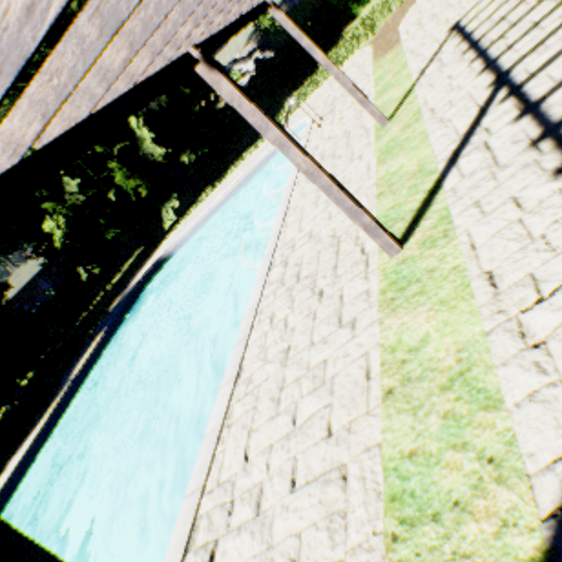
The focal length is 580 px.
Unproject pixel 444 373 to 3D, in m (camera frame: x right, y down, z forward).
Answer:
(1.19, 0.65, 4.39)

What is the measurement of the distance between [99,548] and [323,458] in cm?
1192

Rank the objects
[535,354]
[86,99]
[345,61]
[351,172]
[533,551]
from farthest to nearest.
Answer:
[345,61] > [351,172] > [535,354] > [86,99] > [533,551]

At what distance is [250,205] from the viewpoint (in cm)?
2177

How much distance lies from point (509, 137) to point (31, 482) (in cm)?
1464

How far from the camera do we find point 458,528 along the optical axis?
3.39 m

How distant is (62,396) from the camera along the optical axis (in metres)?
17.7

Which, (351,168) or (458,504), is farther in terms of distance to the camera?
(351,168)

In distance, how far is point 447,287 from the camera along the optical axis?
5133 millimetres

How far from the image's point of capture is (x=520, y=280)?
441 cm

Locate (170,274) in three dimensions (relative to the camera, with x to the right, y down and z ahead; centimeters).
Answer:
(-442, -37, 2334)

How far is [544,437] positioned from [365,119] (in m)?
9.59

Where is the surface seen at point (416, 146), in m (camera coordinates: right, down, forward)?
(1.95, -1.96, 8.28)

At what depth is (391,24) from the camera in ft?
60.7

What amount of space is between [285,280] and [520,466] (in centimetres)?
565

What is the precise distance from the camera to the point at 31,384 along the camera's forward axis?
2672 cm

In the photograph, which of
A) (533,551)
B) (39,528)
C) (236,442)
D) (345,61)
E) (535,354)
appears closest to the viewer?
(533,551)

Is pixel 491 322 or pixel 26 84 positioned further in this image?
pixel 26 84

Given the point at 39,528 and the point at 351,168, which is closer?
the point at 351,168

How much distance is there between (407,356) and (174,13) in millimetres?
3203

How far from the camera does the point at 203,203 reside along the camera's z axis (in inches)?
968

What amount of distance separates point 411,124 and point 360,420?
19.3 ft

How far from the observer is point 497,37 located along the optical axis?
8.85 meters
